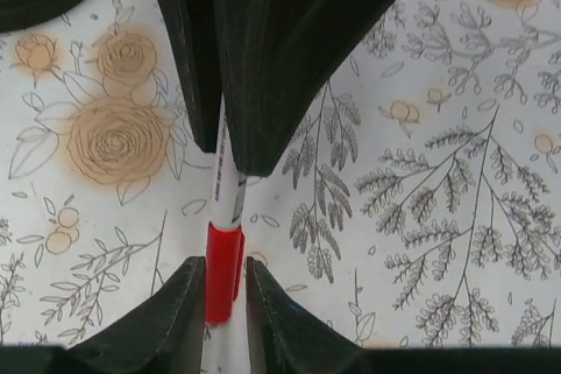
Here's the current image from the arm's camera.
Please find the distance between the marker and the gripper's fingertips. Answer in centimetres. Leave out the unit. 3.1
